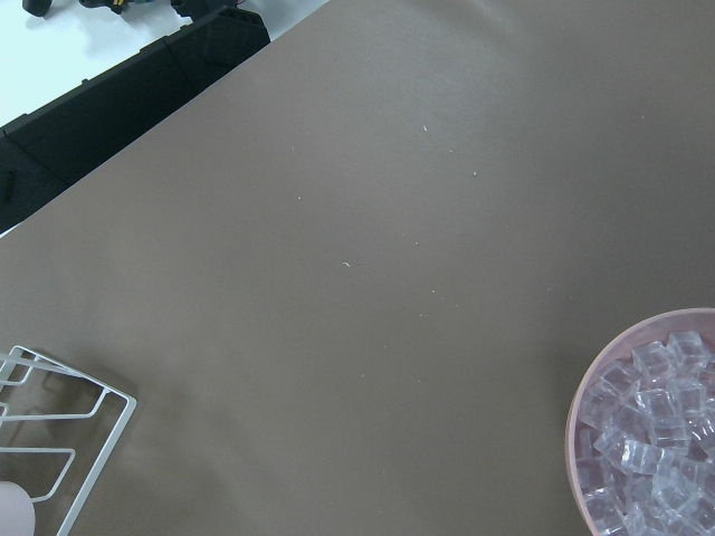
please estimate depth for the spot at column 256, row 304 approx. 48.4 centimeters
please estimate depth for the spot at column 53, row 226 approx. 53.2 centimeters
please estimate depth for the spot at column 593, row 241 approx. 47.4 centimeters
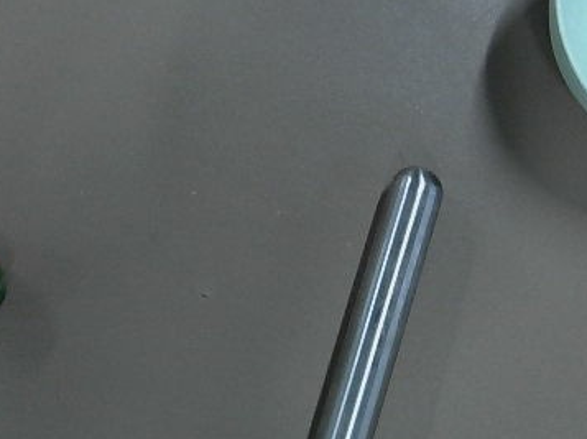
please estimate depth for the spot at column 107, row 316 approx. 35.2 centimeters
please estimate depth for the spot at column 43, row 416 approx. 35.0 centimeters
please estimate depth for the spot at column 206, row 106 approx. 35.7 centimeters
